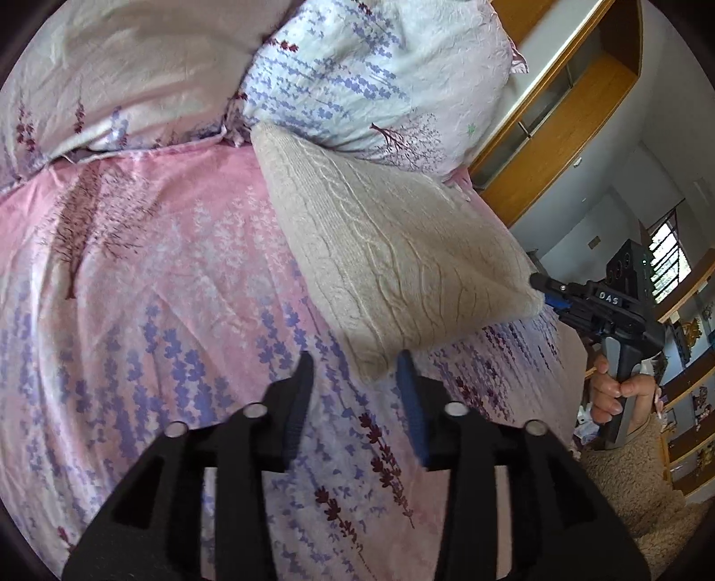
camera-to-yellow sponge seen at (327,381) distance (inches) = Not in this picture
pixel (132,333) distance from pixel (556,385) (inches) = 17.1
nearer item, pixel (488,342) vs pixel (453,190) = pixel (488,342)
the pink floral bedspread seen at (148,276) depth from viewpoint (inches) = 4.8
